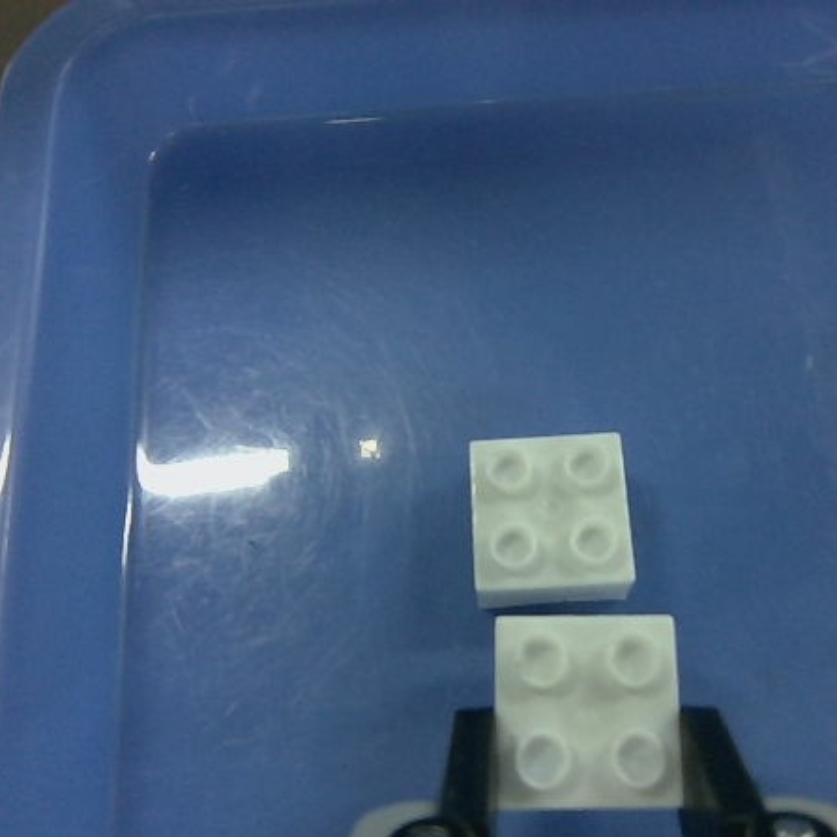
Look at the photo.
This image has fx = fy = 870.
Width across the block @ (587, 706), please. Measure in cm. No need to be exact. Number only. 3
